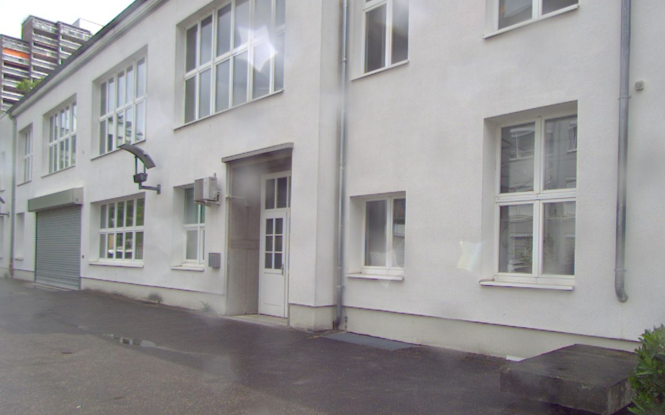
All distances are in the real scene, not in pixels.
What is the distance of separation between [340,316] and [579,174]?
4.90 meters

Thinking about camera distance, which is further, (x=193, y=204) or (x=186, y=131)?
(x=193, y=204)

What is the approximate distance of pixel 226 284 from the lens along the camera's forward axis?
38.6 feet

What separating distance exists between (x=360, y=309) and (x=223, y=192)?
14.7ft

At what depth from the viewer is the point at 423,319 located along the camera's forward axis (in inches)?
331

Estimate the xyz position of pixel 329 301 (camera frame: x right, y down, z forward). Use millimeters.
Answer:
(-74, 1745, 9833)

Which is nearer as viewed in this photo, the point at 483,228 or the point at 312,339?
the point at 483,228

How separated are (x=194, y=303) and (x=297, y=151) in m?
5.08

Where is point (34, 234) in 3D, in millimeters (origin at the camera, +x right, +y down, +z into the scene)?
(-13847, 1230, 23500)

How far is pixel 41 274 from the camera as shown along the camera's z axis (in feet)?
73.5

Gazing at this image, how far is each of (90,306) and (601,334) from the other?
11288 mm

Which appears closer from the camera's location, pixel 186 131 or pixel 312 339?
pixel 312 339

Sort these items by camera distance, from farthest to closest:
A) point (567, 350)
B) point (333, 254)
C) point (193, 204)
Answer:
1. point (193, 204)
2. point (333, 254)
3. point (567, 350)

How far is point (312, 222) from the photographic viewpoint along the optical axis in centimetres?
965

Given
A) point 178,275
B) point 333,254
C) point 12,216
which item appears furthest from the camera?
point 12,216

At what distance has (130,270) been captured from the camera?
15482mm

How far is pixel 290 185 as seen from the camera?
1014cm

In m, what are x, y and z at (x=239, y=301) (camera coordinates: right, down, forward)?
(-2.19, 2.13, 11.90)

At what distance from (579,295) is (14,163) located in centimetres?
2859

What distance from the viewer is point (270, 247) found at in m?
11.9

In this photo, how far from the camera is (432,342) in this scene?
8213mm

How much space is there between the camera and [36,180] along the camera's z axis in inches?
927

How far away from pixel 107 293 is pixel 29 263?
10.6 m
